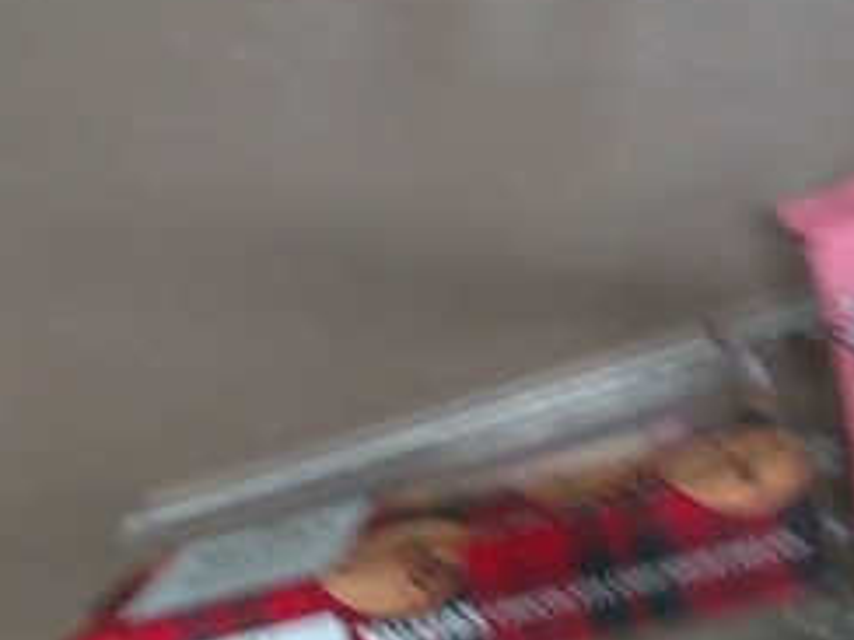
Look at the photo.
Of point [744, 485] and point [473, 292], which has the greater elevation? point [744, 485]
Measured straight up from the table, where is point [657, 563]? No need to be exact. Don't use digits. eleven centimetres
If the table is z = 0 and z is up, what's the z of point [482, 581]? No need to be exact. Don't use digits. eleven centimetres
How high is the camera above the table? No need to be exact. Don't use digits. fifty centimetres
